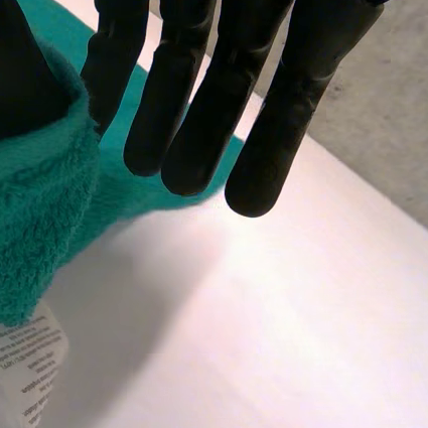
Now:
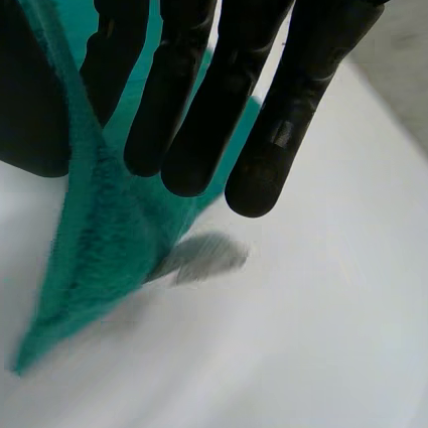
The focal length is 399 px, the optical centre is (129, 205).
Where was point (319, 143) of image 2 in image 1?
[300, 192]
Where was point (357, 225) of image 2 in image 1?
[371, 273]
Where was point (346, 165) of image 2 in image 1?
[332, 211]
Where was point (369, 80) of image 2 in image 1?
[309, 133]
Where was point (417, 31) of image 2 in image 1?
[342, 82]
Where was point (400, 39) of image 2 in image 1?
[328, 91]
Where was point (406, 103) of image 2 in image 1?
[351, 148]
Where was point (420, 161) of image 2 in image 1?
[385, 201]
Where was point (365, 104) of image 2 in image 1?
[317, 153]
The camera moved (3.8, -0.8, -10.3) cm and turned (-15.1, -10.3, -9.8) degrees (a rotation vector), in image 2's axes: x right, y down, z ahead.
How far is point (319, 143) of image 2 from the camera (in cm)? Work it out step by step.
Match in image 1: (300, 192)
Lens distortion: small
Corrected for the turn = (300, 192) rotated by (15.1, 10.3, 9.8) degrees = (411, 118)
Disparity in x = 411 - 319 = 92 px
Pixels from centre = 411 - 129 = 282 px
Depth = (focal length * move right - pixels from centre * move ahead) / disparity = (399 * 3.8 - 282 * (-10.3)) / 92 = (1516.2 - (-2904.6)) / 92 = 4420.8 / 92 = 48.1 cm
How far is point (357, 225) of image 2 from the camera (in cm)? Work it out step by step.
Match in image 1: (371, 273)
Lens distortion: small
Corrected for the turn = (371, 273) rotated by (15.1, 10.3, 9.8) degrees = (466, 221)
Disparity in x = 466 - 357 = 109 px
Pixels from centre = 466 - 129 = 337 px
Depth = (focal length * move right - pixels from centre * move ahead) / disparity = (399 * 3.8 - 337 * (-10.3)) / 109 = (1516.2 - (-3471.1)) / 109 = 4987.3 / 109 = 45.8 cm
